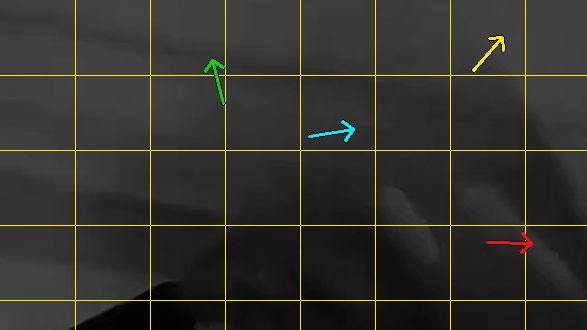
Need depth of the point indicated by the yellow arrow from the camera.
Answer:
about 107 mm
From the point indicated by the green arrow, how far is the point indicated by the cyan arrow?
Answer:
about 28 mm
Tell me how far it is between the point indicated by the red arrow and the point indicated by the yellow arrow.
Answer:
about 37 mm
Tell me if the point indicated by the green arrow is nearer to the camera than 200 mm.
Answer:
yes
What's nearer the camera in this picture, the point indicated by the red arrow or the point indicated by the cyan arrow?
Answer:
the point indicated by the red arrow
